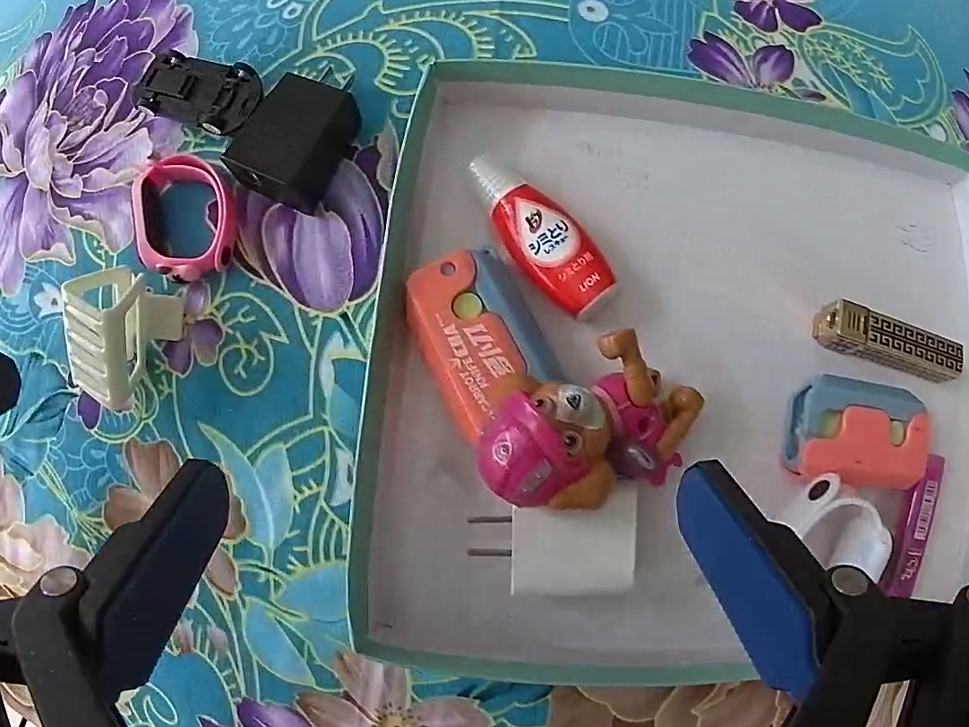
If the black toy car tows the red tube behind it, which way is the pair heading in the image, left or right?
left
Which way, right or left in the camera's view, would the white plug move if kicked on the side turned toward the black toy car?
right
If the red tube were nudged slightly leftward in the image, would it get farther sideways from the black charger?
no
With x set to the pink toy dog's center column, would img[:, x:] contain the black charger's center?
no
